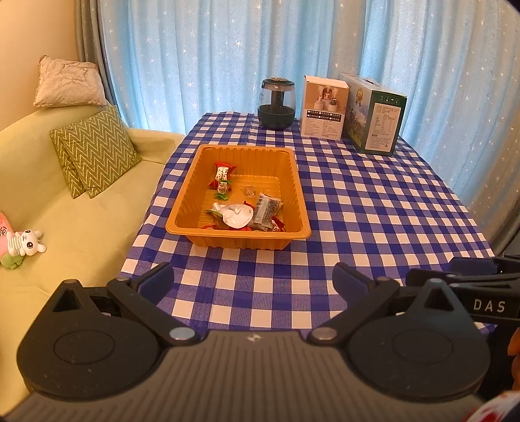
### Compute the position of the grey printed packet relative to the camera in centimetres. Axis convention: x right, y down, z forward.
(2.2, 0.8, 44.4)

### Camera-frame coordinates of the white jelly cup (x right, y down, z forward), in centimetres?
(-2.8, 1.6, 40.4)

